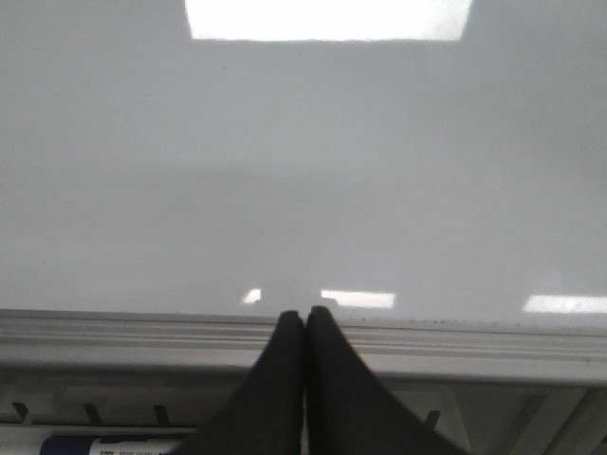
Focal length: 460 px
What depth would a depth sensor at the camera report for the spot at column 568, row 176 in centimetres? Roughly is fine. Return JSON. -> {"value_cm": 18}
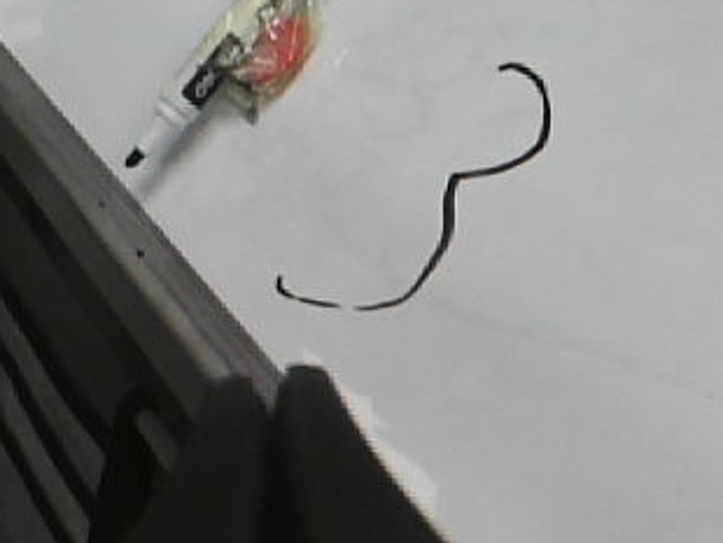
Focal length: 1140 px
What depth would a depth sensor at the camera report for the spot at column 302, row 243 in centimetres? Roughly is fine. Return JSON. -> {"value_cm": 36}
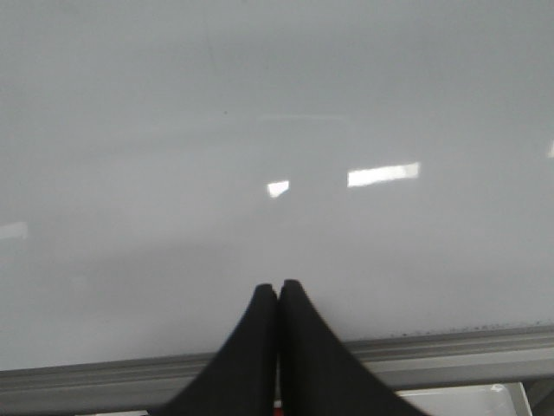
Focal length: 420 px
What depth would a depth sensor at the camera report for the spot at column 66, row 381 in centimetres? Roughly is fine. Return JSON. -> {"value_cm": 17}
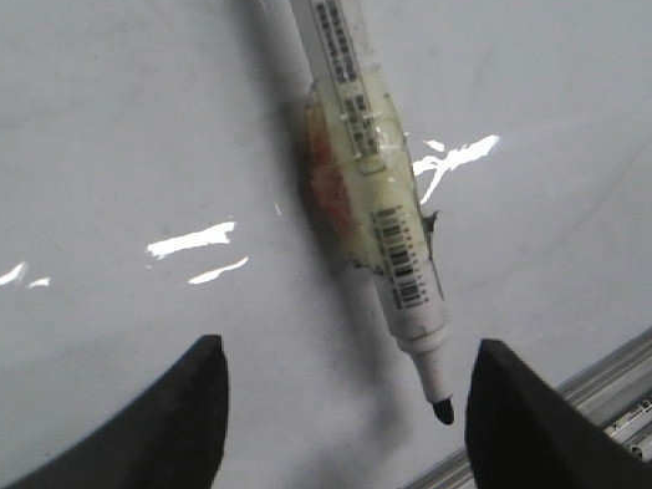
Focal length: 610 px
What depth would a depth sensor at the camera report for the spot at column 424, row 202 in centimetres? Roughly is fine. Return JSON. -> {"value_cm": 17}
